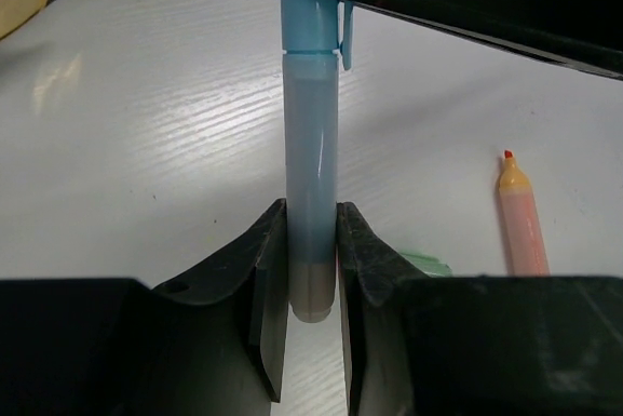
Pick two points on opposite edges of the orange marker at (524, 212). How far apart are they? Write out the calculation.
Real span ≈ 2.1 cm
Edges: (504, 216), (536, 211)
Span in pixels = √((536 - 504)² + (216 - 211)²) = 32 px
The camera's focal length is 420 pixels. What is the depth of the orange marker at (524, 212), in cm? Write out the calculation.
Distance from the camera = focal length × real span / span in pixels = 420 × 2.1 / 32 = 27.6 cm
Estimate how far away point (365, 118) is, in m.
0.266
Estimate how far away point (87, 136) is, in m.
0.208
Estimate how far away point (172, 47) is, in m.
0.234
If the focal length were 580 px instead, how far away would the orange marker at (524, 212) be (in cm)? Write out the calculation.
Distance from the camera = focal length × real span / span in pixels = 580 × 2.1 / 32 = 38.1 cm
